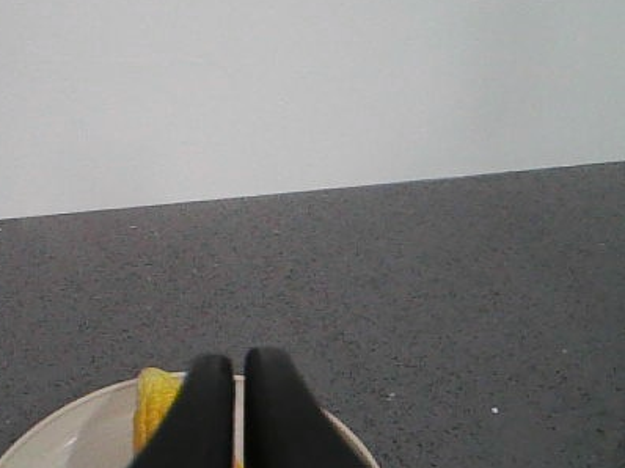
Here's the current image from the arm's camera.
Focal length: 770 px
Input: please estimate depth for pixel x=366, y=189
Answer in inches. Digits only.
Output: 27.9
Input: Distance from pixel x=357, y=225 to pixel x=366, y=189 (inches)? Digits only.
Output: 2.7
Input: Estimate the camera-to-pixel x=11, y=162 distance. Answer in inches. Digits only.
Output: 24.5
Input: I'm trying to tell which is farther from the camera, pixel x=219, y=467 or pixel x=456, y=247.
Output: pixel x=456, y=247
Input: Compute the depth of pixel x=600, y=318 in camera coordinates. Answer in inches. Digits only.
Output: 21.8
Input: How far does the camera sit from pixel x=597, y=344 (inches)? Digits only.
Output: 20.7
